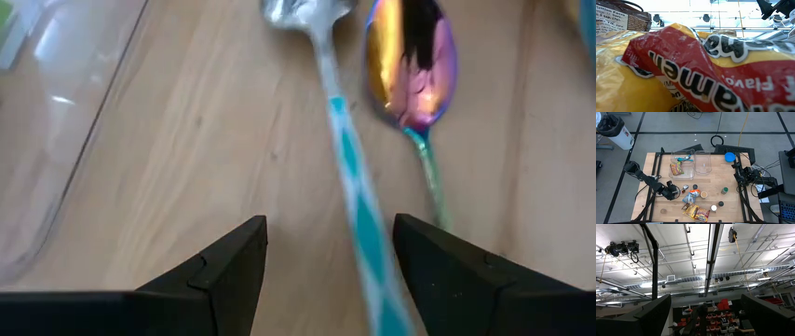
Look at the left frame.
Along the camera's viewing axis, the teal-handled spoon at pixel (359,202) is 0.12 meters out.
Along the camera's viewing axis, the surface at (315,115) is 0.13 meters out.
Along the camera's viewing axis, the surface at (299,273) is 0.11 meters out.
Along the camera's viewing axis, the surface at (506,106) is 0.12 meters out.
Along the camera's viewing axis, the surface at (509,42) is 0.13 meters out.
Along the camera's viewing axis, the surface at (450,203) is 0.11 meters out.
